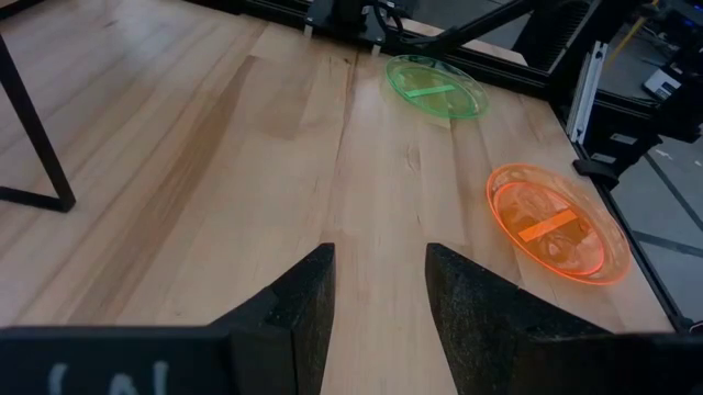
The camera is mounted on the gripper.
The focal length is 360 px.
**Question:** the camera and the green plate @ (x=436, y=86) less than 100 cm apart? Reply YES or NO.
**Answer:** YES

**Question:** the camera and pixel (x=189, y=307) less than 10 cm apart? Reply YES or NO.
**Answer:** NO

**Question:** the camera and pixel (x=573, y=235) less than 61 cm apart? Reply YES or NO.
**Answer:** YES

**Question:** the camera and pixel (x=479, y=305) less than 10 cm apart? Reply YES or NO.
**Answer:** YES

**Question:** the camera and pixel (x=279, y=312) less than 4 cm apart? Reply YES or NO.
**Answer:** NO

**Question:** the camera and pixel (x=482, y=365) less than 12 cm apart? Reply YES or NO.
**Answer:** YES

